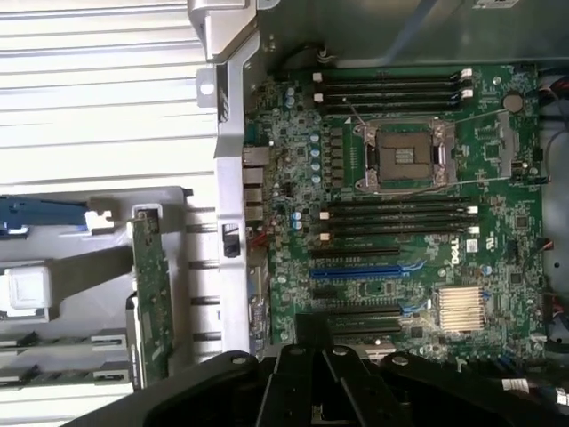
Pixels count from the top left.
- For this image, is the spot at pixel (500,183) less than 30 in away from the camera? Return a boolean.
- True
- Can you tell how far the spot at pixel (372,195) is from the camera? No need to be exact.
- 14 in.
- I want to know how far the spot at pixel (534,320) is from the camera. No need to be exact.
- 14 in.
- From where this photo was taken, how far away is the spot at pixel (161,237)? No need to be exact.
- 14 in.
- Along the viewing direction, how far away is the spot at pixel (112,309)? No need to be exact.
- 15 in.
- Find the depth of the spot at pixel (69,395). No need to be exact.
- 15 in.
- Say the depth of the spot at pixel (99,399). No need to be exact.
- 15 in.
